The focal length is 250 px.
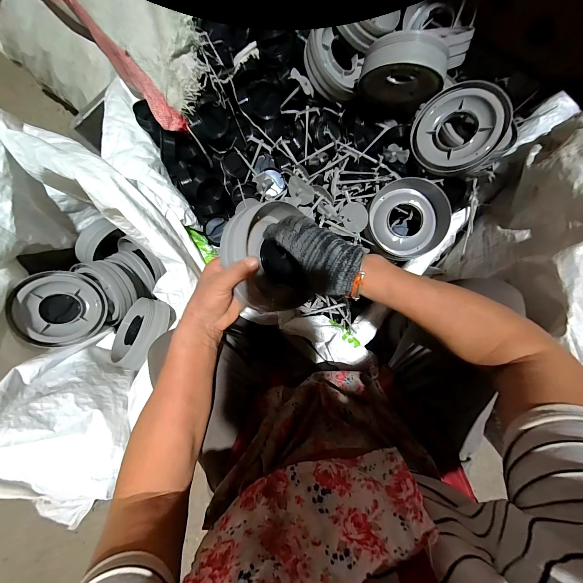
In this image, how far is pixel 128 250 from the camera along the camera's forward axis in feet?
2.455

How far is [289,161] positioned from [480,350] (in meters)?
0.537

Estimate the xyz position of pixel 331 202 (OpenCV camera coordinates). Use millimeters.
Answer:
(88, -195, 559)

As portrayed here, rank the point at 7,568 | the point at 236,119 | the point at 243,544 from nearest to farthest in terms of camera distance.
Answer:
the point at 243,544 < the point at 236,119 < the point at 7,568

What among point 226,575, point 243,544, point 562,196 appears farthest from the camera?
point 562,196

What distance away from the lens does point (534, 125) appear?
0.585 metres

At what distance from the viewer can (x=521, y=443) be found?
0.199 meters

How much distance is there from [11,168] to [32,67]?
555 mm

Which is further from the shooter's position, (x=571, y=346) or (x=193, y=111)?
(x=193, y=111)

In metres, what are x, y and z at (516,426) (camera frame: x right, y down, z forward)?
(0.182, 0.110, 0.207)

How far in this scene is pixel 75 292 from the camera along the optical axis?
57.7cm

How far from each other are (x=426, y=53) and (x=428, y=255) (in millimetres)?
366

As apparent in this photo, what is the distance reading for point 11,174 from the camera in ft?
1.663

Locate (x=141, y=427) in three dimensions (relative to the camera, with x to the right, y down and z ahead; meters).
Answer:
(-0.171, 0.156, 0.292)

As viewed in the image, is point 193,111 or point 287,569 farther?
point 193,111

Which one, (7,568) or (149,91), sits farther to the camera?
(7,568)

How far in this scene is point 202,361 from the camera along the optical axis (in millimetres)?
316

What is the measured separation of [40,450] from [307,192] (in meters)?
0.952

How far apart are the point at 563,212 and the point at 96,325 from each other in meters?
0.913

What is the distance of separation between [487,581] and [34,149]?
0.772 metres

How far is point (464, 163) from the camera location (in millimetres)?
504

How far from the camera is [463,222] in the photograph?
0.564 metres

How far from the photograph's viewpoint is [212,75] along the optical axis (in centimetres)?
51.7
